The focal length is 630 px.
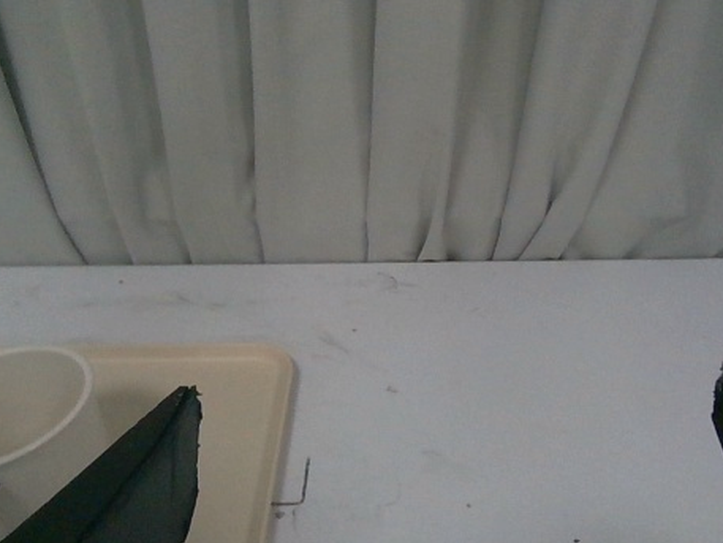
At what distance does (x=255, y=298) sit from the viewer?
0.600 m

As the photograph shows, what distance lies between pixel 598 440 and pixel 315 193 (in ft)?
1.041

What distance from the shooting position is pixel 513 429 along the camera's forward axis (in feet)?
1.497

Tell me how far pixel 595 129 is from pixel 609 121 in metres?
0.013

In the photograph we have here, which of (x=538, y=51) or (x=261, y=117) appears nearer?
(x=538, y=51)

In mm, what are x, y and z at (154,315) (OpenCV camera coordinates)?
(-188, 40, 580)

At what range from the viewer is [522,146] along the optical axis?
1.775 feet

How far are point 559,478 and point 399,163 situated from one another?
286mm

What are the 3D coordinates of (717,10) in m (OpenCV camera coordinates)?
(0.282, -0.207, 0.480)

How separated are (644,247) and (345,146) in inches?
12.79

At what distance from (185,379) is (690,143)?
480mm

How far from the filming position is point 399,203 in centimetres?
58.8

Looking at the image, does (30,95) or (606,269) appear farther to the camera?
(606,269)

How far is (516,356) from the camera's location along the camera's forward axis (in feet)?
1.713

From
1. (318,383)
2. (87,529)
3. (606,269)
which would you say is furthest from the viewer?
(606,269)

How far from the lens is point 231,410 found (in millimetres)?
474

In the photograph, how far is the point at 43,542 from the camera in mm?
70

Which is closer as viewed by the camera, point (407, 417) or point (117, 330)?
point (407, 417)

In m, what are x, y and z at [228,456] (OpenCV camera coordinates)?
(-0.090, 0.126, 0.437)

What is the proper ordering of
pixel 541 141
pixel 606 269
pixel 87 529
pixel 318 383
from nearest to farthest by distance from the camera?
1. pixel 87 529
2. pixel 318 383
3. pixel 541 141
4. pixel 606 269

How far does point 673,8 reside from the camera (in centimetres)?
47.3

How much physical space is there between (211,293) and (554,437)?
33.8 cm

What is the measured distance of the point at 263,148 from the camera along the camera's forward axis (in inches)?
21.36
